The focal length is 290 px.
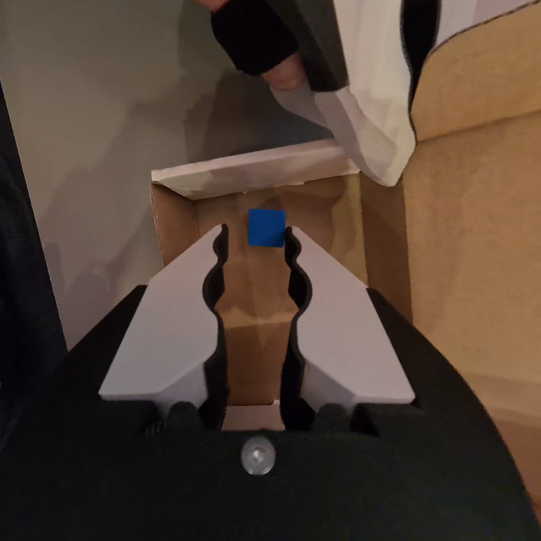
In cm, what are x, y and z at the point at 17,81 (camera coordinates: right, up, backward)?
(-16.4, 12.3, -17.3)

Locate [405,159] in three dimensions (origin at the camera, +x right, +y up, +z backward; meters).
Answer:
(0.051, 0.042, -0.110)

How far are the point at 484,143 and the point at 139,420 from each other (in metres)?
0.132

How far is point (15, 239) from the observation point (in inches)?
7.64

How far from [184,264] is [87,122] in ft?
0.481

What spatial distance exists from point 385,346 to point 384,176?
7.2 centimetres

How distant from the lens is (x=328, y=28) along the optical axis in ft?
0.232

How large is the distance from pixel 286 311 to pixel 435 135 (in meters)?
0.123

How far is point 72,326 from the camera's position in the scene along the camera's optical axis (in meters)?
0.202

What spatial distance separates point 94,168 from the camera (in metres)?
0.180

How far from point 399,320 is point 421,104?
6.9cm

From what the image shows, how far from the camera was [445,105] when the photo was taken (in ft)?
0.302

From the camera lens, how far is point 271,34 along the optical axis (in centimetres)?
8.4

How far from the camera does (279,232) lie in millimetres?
156

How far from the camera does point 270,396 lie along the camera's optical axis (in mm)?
199

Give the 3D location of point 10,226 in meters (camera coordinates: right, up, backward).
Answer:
(-0.184, 0.031, -0.192)

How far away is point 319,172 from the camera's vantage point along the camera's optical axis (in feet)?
0.500

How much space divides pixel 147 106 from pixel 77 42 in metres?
0.058
